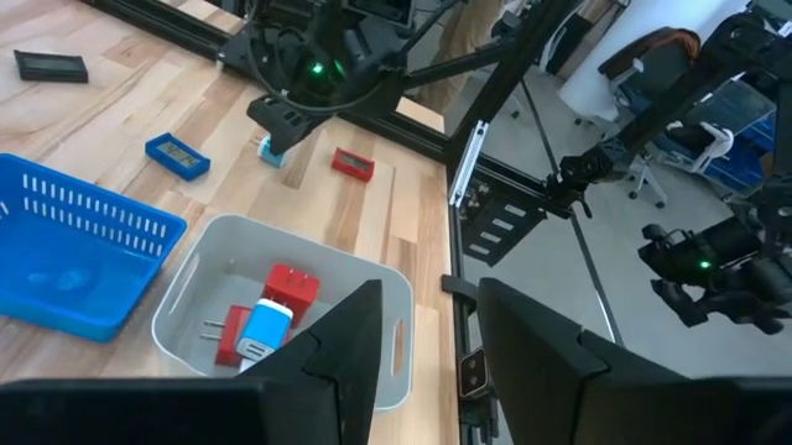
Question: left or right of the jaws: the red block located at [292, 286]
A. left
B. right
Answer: A

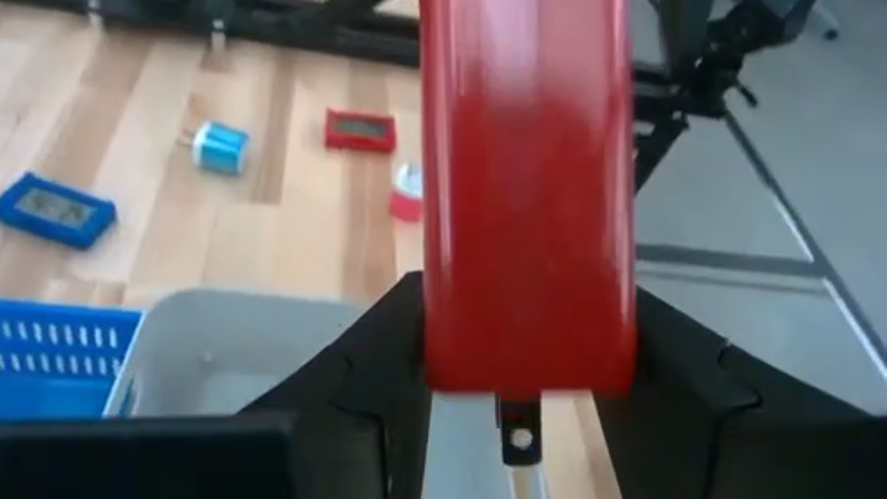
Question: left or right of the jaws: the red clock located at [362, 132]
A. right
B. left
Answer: B

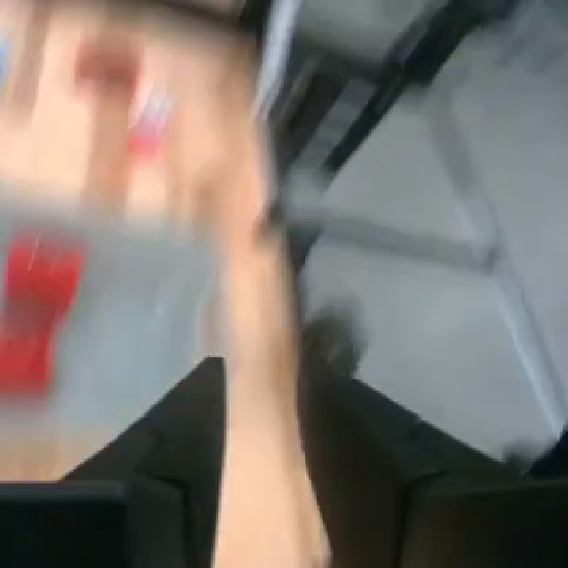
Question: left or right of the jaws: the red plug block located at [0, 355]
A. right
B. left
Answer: B

